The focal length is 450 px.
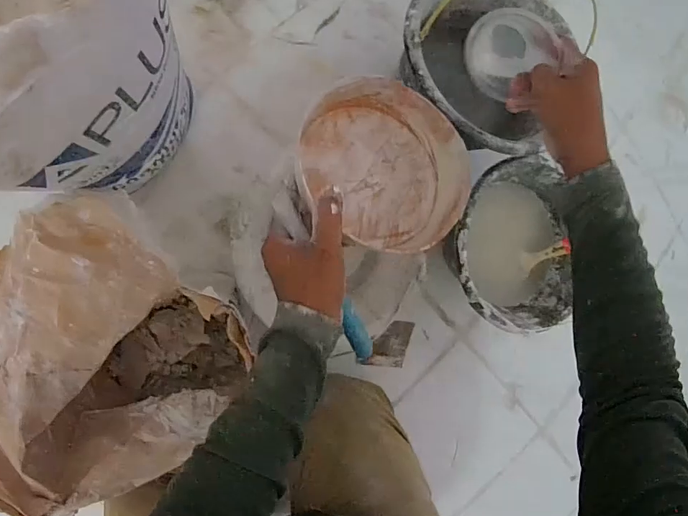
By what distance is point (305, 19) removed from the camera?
2.252 feet

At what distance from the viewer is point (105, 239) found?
44.1 centimetres

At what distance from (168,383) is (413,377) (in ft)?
1.330

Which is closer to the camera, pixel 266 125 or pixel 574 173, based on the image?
pixel 574 173

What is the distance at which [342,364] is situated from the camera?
28.28 inches

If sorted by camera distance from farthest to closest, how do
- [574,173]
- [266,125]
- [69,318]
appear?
1. [266,125]
2. [69,318]
3. [574,173]

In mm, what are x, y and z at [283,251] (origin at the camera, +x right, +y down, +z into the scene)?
(-49, -5, 361)

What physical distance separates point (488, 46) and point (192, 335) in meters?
0.530

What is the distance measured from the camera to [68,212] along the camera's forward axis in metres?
0.421

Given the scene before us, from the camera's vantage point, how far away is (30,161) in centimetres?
24.8

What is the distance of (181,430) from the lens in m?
0.465

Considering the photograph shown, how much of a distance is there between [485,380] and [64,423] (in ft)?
2.249

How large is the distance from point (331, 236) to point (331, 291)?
0.145ft

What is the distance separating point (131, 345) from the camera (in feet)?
1.995

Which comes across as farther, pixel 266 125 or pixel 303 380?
pixel 266 125

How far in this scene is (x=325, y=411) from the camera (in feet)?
1.955

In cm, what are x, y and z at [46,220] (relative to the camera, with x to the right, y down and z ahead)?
(-32.0, -4.0, 40.4)

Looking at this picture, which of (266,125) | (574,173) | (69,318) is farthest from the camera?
(266,125)

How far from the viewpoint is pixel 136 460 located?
43.6 cm

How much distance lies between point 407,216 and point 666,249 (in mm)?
816

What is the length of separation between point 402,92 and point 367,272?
1.002 ft

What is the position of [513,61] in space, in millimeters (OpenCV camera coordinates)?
(177, -197, 401)
